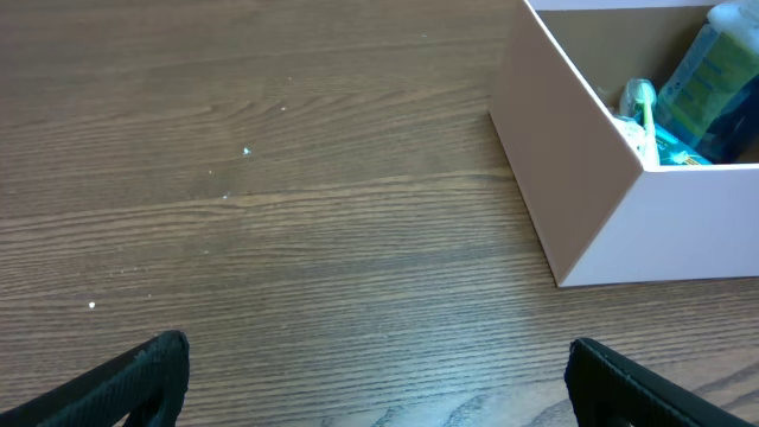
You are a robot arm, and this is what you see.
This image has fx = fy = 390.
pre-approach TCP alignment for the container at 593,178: Right 4.4 inches, then up 0.0 inches
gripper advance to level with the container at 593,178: 4.6 inches
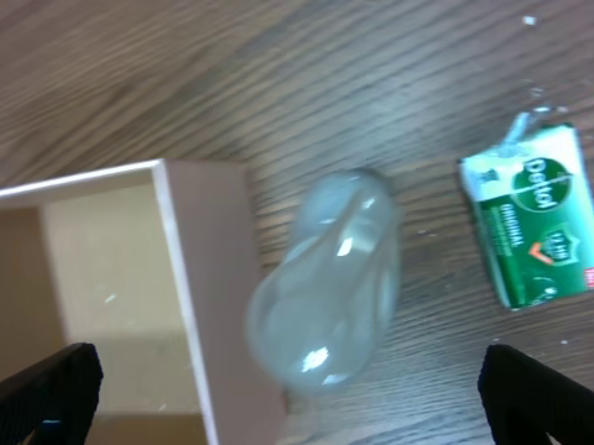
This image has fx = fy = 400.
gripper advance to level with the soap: 4.5 inches
